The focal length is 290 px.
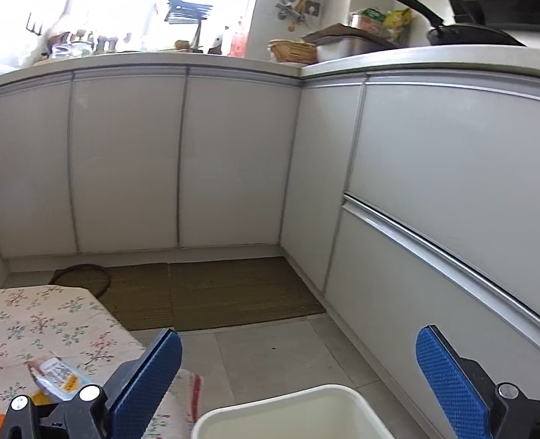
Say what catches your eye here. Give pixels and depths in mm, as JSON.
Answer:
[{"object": "woven mat", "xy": [229, 292], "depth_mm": 970}, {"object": "pan", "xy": [466, 34], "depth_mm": 484}, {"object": "white bin", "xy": [258, 416], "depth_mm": 301}]

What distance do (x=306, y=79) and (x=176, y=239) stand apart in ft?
2.43

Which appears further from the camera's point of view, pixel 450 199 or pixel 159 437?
pixel 450 199

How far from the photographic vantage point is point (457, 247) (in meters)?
0.41

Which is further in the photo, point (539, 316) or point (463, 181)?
point (463, 181)

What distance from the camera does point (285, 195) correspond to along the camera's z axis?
44.07 inches

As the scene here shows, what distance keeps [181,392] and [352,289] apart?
50.6 centimetres

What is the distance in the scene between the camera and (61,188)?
82.9 cm

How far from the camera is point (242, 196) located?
1.07m

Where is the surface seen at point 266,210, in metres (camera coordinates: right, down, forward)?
(-0.015, -0.034, 1.121)

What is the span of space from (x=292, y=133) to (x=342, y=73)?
338 millimetres

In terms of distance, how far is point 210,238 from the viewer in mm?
1091

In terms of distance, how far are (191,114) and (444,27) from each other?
79.5 cm

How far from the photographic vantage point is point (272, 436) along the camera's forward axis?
12.71 inches

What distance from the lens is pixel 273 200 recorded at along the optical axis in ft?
3.65

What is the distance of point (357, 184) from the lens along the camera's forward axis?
0.69m

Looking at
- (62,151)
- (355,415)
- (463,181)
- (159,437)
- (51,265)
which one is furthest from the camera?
(51,265)

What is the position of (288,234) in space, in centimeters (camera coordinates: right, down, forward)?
(6.8, 5.6, 110.7)
